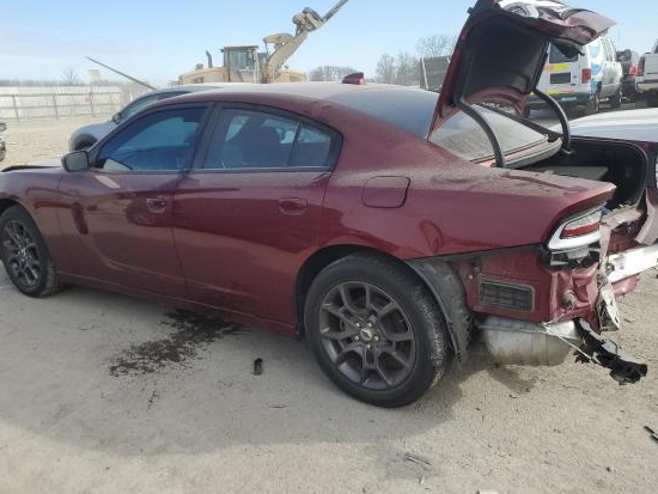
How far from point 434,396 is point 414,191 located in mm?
1077

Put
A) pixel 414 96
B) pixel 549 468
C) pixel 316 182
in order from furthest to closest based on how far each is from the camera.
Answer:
pixel 414 96, pixel 316 182, pixel 549 468

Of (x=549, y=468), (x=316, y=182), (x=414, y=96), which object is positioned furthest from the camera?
(x=414, y=96)

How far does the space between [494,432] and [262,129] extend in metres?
1.94

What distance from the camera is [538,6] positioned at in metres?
2.67

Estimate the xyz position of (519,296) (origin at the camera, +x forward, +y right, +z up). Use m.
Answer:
(2.46, 0.80, -0.21)

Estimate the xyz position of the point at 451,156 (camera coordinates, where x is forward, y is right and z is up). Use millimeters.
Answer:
(2751, 581, 431)

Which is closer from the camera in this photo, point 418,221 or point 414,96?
point 418,221

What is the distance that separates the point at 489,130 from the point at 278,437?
179 centimetres

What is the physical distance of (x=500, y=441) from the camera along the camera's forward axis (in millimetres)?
2595

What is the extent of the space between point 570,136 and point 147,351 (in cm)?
293

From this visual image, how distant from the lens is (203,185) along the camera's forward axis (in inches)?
128

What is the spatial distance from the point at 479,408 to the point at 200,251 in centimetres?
172

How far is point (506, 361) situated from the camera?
2.62 m

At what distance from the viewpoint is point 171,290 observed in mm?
3609

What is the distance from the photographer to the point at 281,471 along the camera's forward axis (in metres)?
2.46

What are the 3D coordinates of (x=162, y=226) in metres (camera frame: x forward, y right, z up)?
(3.45, -1.00, 0.12)

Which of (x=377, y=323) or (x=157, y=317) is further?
(x=157, y=317)

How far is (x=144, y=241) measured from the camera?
11.8ft

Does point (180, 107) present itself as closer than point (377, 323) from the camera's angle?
No

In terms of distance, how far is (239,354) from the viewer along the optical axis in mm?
3486

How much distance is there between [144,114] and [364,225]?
1.89 metres

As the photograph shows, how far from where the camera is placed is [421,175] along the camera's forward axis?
8.70 ft
